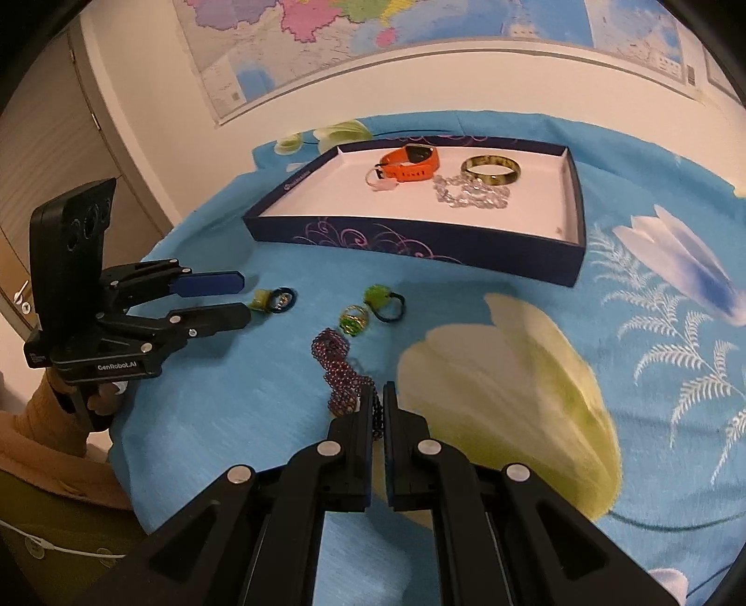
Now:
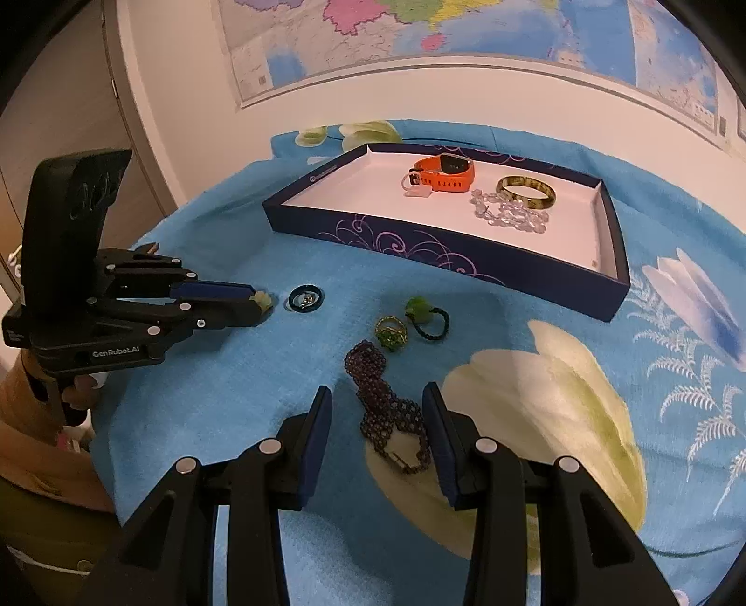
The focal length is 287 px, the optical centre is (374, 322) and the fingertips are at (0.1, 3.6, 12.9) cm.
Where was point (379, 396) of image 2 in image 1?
[342, 376]
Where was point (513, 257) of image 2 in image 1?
[470, 236]
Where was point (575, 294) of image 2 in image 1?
[534, 264]
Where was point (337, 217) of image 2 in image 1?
[307, 221]
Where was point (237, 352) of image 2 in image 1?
[227, 353]
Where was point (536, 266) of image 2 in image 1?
[493, 242]
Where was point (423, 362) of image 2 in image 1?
[382, 343]
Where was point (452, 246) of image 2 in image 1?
[408, 234]
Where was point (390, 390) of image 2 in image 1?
[353, 370]
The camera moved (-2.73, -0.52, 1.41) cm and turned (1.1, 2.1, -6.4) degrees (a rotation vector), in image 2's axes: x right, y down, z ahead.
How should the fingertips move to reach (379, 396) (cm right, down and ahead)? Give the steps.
Match in image 1: (342, 376)
Lens distortion: small
Corrected for the turn = (342, 376) rotated by (-1.1, -2.1, 6.4) degrees = (325, 377)
Shift in x = 325 - 379 = -54 px
Pixels from centre = 325 - 374 = -49 px
Depth = (focal length · move right - pixels from centre · move ahead) / shift = (287 · (-2.73) - (-49) · 1.41) / (-54) = (-783.51 - (-69.09)) / (-54) = -714.42 / (-54) = 13.2 cm
Right of the camera = (x - centre x) · depth / focal length = (379 - 374) · 13.2 / 287 = 0.2 cm
Down from the camera = (y - centre y) · depth / focal length = (396 - 322) · 13.2 / 287 = 3.4 cm
From the fingertips = (right, down, depth) - fingertips = (0.2, 3.4, 13.2) - (0.1, 3.6, 12.9) = (0.1, -0.2, 0.3) cm
Between the fingers? yes
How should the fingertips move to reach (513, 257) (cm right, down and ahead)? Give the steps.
Match in image 1: (470, 236)
Lens distortion: too large to triangulate
Depth ≈ 14.6 cm
Right of the camera ≈ 7.9 cm
Down from the camera ≈ -3.7 cm
From the fingertips = (right, down, depth) - fingertips = (7.9, -3.7, 14.6) - (0.1, 3.6, 12.9) = (7.8, -7.3, 1.7) cm
Between the fingers? no
